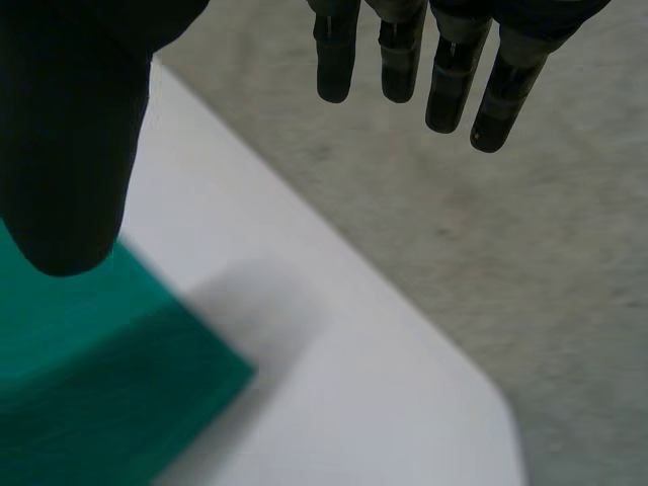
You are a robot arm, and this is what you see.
Please compute the straight-line distance between the spot at pixel (379, 402) and the spot at pixel (357, 81). Use millimeters. Leave out the unit.

399

How distant is the spot at pixel (308, 145) from the spot at pixel (628, 340), in millimeters? Leave out the unit.

497

In this image, which is closer: the spot at pixel (463, 463) or the spot at pixel (628, 340)?

spot at pixel (463, 463)

Distance of the spot at pixel (308, 145) from the lens, in millimeters? Leave out the unit.

577

How far from the camera would you say the spot at pixel (379, 402) is, in millimeters? Leave out the unit.

352

Give an estimate of the distance between the spot at pixel (476, 450) and the spot at pixel (449, 393). Use millimeters. Leave out the unit.

65

What depth does the camera see the spot at pixel (357, 81) at, in millimeters? Leave out the unit.

533

